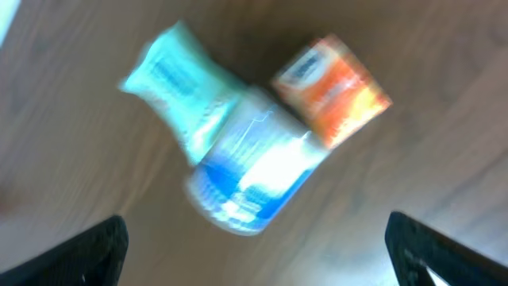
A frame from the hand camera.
how wide would u say the orange packet at pixel <325, 84> is
I need it in centimetres. Just the number.
7.4

Tell me the distance from the viewpoint to the orange packet at pixel <325, 84>. I need it in centimetres. Just the number.
20.0

